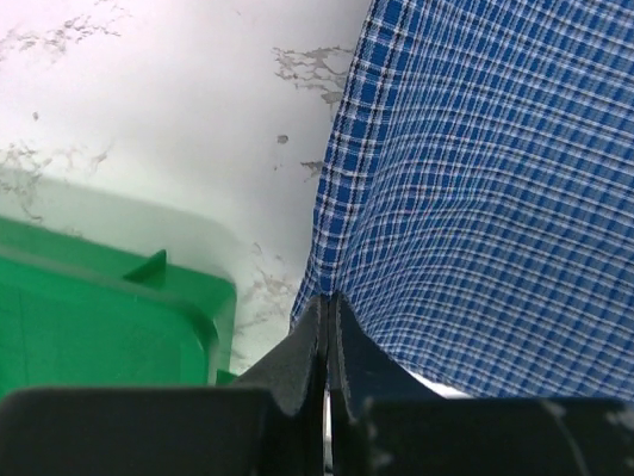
In camera coordinates, pixel [385, 269] has a depth of 7.1 inches.
Between pixel [203, 93] and pixel [92, 347], the nearer to the camera turns out to be pixel [203, 93].
Looking through the camera, pixel [498, 243] is about 7.4 inches away.
Of pixel [435, 354] and pixel [489, 172], the camera is closer to pixel [489, 172].
